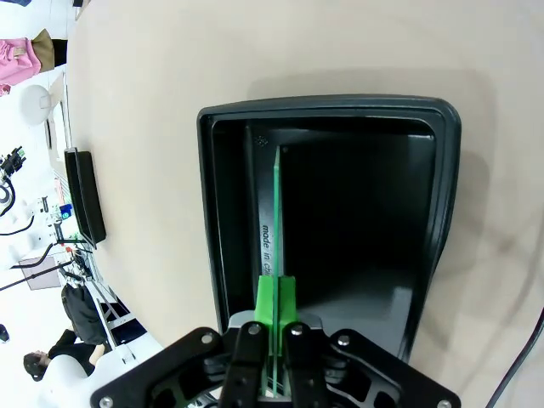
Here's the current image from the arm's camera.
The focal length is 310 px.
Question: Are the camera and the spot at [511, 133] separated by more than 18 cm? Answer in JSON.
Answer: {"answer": false}

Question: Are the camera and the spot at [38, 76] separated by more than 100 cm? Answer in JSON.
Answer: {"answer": true}

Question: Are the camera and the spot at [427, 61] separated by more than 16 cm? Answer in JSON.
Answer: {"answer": false}

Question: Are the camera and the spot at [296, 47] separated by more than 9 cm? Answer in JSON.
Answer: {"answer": true}

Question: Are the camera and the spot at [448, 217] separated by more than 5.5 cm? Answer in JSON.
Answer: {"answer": true}

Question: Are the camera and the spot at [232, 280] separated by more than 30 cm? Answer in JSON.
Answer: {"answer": false}

